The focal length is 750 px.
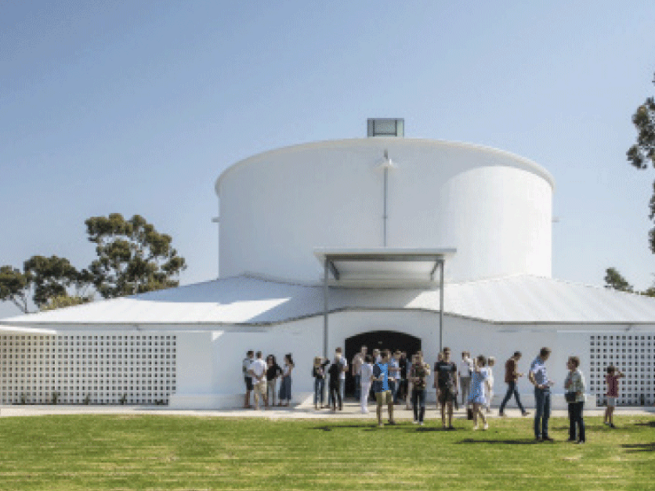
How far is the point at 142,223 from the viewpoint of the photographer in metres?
56.2

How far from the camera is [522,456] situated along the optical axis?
1124 cm

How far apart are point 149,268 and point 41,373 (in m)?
34.5

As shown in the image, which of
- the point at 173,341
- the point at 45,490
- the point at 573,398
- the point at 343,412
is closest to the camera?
the point at 45,490

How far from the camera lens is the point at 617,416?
17.4m

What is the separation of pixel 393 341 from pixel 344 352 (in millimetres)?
1513

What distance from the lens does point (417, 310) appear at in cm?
2193

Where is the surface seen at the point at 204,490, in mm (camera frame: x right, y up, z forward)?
(-1454, -2891, 8786)

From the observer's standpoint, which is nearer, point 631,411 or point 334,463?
point 334,463

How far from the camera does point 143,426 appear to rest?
50.1 ft

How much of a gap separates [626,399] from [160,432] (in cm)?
1328

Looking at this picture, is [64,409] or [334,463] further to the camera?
[64,409]

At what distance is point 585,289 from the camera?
84.2ft

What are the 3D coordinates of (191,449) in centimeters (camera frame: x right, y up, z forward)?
(-218, -328, 1197)

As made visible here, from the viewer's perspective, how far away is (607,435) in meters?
13.8

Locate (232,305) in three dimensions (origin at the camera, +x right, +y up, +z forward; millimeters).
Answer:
(-3077, -1926, 24126)

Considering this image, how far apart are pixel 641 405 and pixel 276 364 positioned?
1020 centimetres

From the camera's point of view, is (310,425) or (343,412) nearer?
(310,425)

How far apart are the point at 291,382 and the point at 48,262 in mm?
41213

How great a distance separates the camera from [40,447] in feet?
40.3

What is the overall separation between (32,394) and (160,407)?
4186mm

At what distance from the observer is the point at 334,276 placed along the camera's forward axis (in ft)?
78.9

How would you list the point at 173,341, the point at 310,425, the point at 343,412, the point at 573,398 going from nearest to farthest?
the point at 573,398, the point at 310,425, the point at 343,412, the point at 173,341
